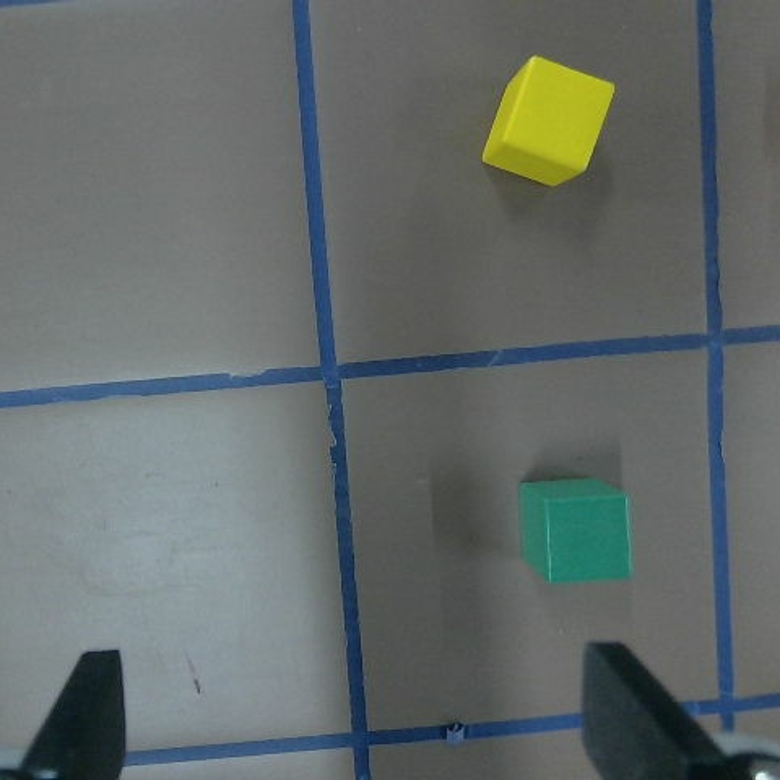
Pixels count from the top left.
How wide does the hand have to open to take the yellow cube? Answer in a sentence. Side to side, the width of the yellow cube is about 57 millimeters.
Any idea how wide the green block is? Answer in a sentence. From the image, the width of the green block is estimated at 63 millimeters.
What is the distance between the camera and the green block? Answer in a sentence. The picture puts the green block at a depth of 431 millimeters.
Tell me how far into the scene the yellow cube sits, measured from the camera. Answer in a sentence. The estimated depth of the yellow cube from the camera is 412 millimeters.
